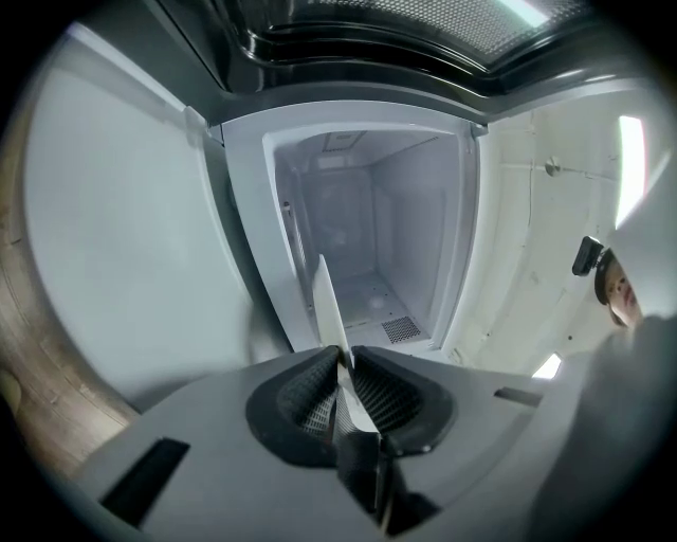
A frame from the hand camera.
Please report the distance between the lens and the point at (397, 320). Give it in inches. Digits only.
11.1
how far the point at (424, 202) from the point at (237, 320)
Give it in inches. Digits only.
10.2
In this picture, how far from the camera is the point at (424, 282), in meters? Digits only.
0.236
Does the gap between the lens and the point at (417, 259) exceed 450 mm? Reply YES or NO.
NO
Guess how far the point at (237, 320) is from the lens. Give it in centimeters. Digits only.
11.7
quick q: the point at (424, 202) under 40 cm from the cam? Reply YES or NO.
YES
